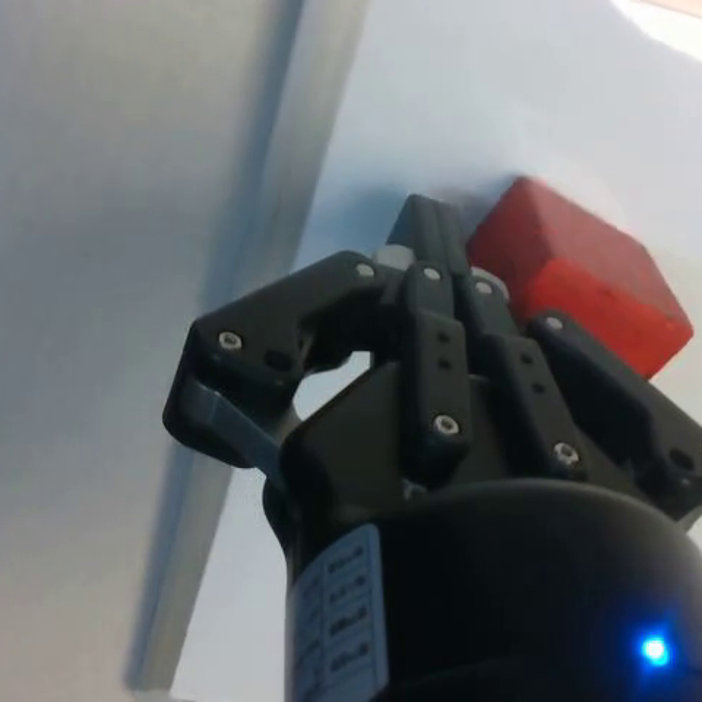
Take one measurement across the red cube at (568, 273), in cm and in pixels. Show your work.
Physical size ≈ 7.2 cm
Endpoints: (482, 223), (685, 343)
Size in the image = sqrt((685 - 482)^2 + (343 - 223)^2) = 236 px
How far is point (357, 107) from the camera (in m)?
0.264
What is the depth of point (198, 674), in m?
0.454
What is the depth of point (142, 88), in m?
0.262
